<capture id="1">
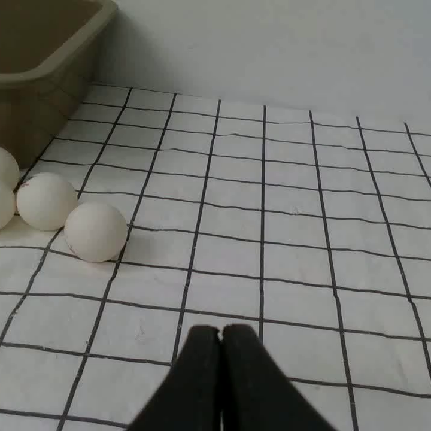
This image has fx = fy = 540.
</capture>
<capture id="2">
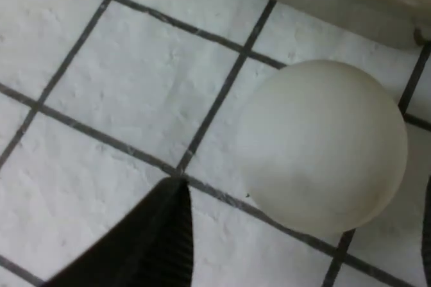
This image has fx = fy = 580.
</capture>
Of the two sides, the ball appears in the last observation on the right.
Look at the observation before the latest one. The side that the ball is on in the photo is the left.
